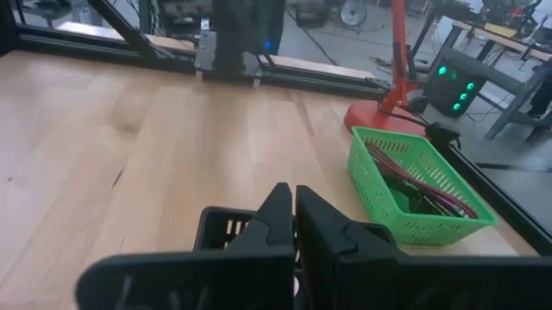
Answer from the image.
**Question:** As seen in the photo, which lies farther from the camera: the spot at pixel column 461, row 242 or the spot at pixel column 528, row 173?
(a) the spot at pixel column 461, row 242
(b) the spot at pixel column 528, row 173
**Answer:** (b) the spot at pixel column 528, row 173

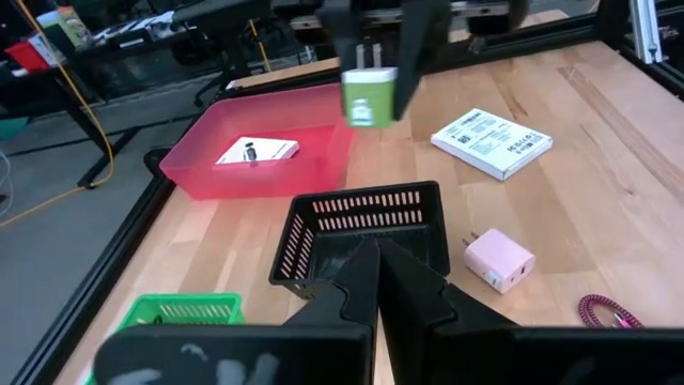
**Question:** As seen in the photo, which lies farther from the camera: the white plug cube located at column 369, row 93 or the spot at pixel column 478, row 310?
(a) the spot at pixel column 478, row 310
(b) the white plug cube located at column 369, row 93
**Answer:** (b) the white plug cube located at column 369, row 93

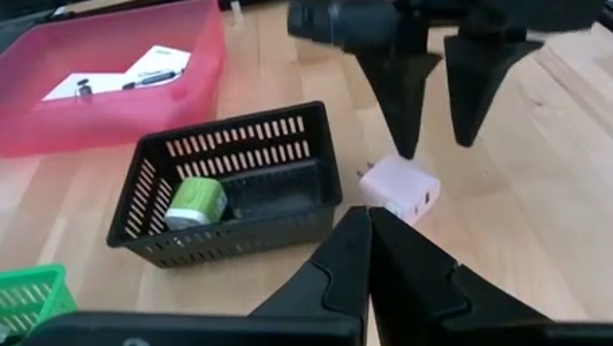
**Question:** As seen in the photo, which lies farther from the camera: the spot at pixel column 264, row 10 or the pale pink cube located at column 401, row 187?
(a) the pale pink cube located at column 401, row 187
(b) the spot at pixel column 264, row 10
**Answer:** (b) the spot at pixel column 264, row 10

